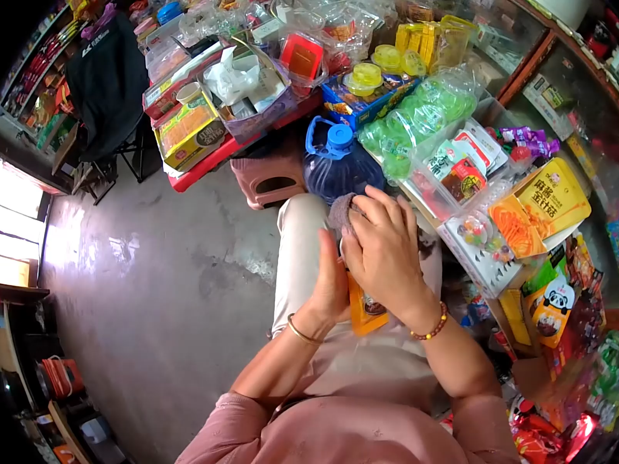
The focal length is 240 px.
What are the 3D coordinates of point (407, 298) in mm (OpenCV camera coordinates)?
(102, 70, 229)

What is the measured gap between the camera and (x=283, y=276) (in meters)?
0.50

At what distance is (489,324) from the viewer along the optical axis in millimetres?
639

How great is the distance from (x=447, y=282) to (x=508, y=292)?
354 mm

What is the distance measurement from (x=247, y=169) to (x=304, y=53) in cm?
42.8

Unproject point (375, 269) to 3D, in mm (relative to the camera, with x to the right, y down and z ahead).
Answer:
(67, 38, 236)

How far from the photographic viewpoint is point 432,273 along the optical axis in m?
0.46

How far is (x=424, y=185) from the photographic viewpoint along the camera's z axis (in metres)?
0.45

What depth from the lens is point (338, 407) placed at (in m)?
0.21

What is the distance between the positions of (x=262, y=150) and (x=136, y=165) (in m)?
1.12

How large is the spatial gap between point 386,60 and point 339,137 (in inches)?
8.78

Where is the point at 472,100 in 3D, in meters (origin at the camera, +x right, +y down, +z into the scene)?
(0.340, -0.292, 0.366)

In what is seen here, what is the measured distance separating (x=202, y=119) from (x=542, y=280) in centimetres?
87.9

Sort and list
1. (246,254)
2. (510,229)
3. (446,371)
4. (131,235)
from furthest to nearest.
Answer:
(131,235) > (246,254) > (510,229) > (446,371)

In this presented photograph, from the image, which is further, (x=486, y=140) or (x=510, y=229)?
(x=486, y=140)

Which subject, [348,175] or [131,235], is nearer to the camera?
[348,175]

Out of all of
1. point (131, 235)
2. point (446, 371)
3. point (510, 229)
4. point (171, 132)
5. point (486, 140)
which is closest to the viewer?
point (446, 371)

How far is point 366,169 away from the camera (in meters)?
0.59

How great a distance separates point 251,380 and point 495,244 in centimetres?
47.2

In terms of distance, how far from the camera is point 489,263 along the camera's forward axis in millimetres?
385

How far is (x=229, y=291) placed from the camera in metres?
0.96

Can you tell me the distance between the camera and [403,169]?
1.605ft

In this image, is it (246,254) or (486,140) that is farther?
(246,254)
